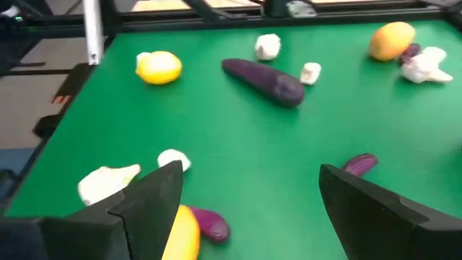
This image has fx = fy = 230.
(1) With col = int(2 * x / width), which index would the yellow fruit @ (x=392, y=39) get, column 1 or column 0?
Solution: Column 1.
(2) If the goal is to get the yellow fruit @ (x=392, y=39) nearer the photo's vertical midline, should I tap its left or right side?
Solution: Right.
